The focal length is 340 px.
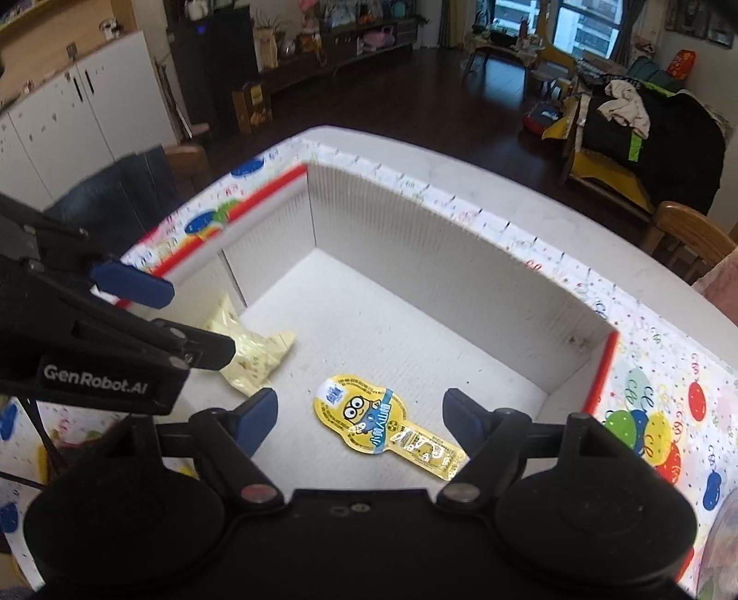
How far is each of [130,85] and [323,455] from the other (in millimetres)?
2013

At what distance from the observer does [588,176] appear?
1.435 meters

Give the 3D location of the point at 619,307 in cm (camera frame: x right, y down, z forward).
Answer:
(29.2, -0.8, 31.1)

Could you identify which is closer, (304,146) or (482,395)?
(482,395)

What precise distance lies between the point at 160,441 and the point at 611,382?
35.2cm

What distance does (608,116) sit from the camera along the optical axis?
108.1 cm

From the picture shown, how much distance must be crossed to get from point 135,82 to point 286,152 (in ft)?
5.364

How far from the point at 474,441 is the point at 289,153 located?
0.494m

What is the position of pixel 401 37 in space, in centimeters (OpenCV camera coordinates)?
(44.4, -311.3, 293.1)

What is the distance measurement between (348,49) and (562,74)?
241.9cm

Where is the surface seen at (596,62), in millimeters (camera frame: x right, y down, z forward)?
(2616, -2810, 2359)

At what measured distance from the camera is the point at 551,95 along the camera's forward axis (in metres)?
2.664

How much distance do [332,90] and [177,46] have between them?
1330mm

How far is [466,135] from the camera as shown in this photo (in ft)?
6.341

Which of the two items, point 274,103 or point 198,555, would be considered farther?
point 274,103

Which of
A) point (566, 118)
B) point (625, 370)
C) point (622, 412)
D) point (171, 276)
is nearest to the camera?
point (171, 276)

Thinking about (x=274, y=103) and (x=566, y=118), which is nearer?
(x=566, y=118)

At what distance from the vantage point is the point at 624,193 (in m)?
1.336

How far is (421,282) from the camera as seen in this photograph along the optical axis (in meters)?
0.288

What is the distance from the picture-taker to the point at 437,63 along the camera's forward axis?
290.9 centimetres

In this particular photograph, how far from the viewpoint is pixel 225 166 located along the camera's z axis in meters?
1.753

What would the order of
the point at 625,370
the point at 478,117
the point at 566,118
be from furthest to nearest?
1. the point at 478,117
2. the point at 566,118
3. the point at 625,370

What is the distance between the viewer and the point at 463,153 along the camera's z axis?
1.789 metres
